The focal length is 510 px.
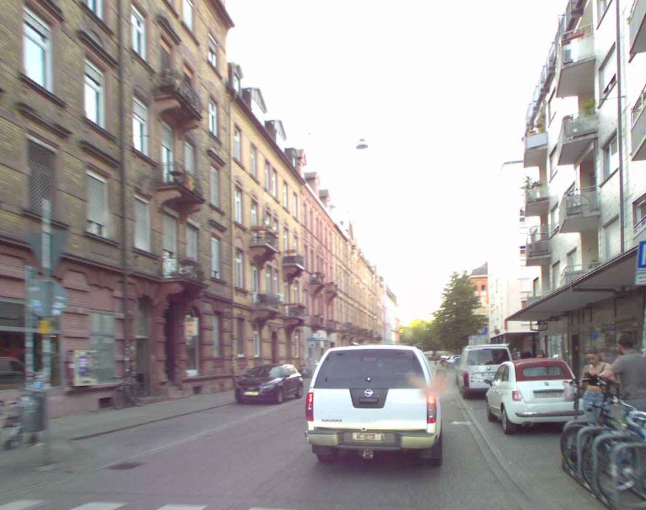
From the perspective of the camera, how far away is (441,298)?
6792 cm

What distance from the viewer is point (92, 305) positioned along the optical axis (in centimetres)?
1547

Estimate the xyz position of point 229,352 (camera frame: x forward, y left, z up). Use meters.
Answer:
(25.34, 4.77, -4.90)

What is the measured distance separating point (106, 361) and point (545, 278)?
2327 centimetres

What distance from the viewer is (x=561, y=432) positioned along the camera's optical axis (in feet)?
21.0

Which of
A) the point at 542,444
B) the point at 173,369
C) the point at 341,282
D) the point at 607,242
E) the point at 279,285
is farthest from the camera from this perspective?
the point at 341,282

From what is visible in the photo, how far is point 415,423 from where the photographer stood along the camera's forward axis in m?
6.22

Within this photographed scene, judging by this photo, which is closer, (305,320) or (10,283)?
(10,283)

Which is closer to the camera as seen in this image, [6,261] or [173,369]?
[6,261]

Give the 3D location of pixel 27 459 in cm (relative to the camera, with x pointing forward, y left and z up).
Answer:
(786, 493, -332)

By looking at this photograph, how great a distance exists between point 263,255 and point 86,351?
52.9 ft

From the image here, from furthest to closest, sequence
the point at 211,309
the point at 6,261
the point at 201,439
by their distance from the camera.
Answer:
the point at 211,309 > the point at 6,261 > the point at 201,439

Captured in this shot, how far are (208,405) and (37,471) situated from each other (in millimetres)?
9411

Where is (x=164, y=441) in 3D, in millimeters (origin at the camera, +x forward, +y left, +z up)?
(9784, 3245, -3719)

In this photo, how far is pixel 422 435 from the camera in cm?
608

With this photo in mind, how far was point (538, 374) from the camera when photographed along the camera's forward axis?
33.0 ft

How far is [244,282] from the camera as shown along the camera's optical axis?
28.5 m

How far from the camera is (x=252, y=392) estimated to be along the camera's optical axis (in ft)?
57.1

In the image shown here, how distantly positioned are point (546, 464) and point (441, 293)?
201 ft

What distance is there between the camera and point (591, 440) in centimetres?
599

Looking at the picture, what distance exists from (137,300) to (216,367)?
7338 millimetres

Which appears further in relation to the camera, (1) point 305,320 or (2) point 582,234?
(1) point 305,320

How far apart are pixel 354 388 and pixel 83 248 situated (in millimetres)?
11814
